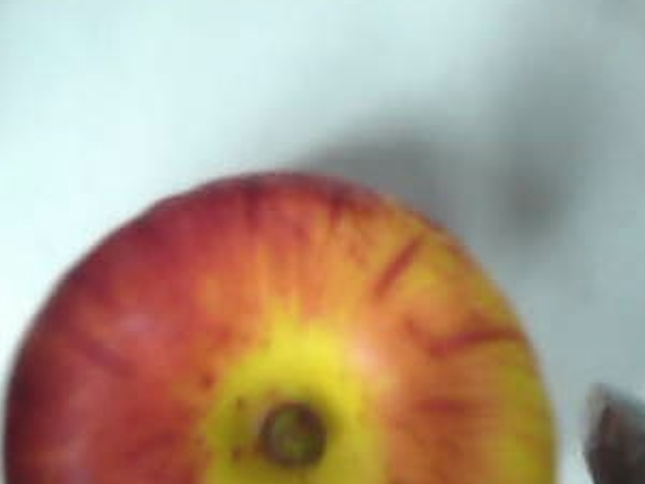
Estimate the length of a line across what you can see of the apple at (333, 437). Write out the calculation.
Physical span ≈ 6.0 cm
Edges: (5, 445), (551, 432)
Span in the image = √((551 − 5)² + (445 − 432)²) = 546 px
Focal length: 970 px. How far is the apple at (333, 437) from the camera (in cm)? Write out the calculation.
Depth = focal length × physical span / span in the image = 970 × 6.0 / 546 = 10.7 cm
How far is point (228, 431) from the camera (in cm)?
10.4
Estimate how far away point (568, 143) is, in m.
0.158
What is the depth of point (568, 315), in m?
0.163
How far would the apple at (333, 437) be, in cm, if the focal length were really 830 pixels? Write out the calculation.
Depth = focal length × physical span / span in the image = 830 × 6.0 / 546 = 9.1 cm
